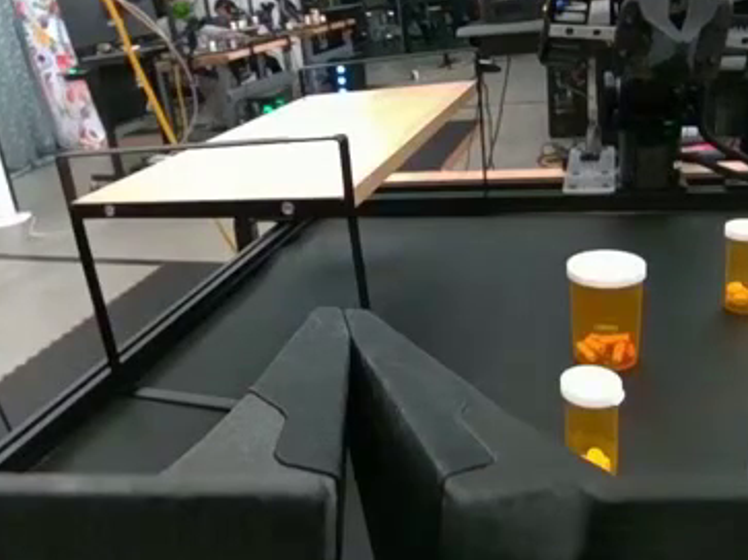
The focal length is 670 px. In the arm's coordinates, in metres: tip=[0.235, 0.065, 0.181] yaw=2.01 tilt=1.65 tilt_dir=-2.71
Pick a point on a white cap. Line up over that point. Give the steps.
White cap: pixel (598, 268)
Spot straight below the gripper: below the picture
Error right in the picture ≈ 0.173 m
Error up in the picture ≈ 0.295 m
Picture right, in the arm's axes = (cos(yaw), sin(yaw)) = (cos(2.01), sin(2.01)) = (-0.425, 0.905)
Picture up, in the arm's axes = (-sin(yaw), cos(yaw)) = (-0.905, -0.425)
Move = error right × picture right + error up × picture up = 0.173 × (-0.425, 0.905) + 0.295 × (-0.905, -0.425) = (-0.341, 0.031) m
Goal = tip + move = (0.235, 0.065) + (-0.341, 0.031) = (-0.106, 0.096) m
Length of the move = √((-0.341)² + 0.031²) = 0.342 m
Lined up already (within 0.02 m)? 0.342 ≥ 0.02, so no
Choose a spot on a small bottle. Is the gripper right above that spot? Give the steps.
Small bottle: pixel (590, 381)
Spot straight below the gripper: below the picture
Error right in the picture ≈ 0.119 m
Error up in the picture ≈ 0.185 m
Picture right, in the arm's axes = (cos(yaw), sin(yaw)) = (cos(2.01), sin(2.01)) = (-0.425, 0.905)
Picture up, in the arm's axes = (-sin(yaw), cos(yaw)) = (-0.905, -0.425)
Move = error right × picture right + error up × picture up = 0.119 × (-0.425, 0.905) + 0.185 × (-0.905, -0.425) = (-0.218, 0.029) m
Goal = tip + move = (0.235, 0.065) + (-0.218, 0.029) = (0.017, 0.094) m
Length of the move = √((-0.218)² + 0.029²) = 0.220 m
Lined up (within 0.02 m)? 0.220 ≥ 0.02, so no
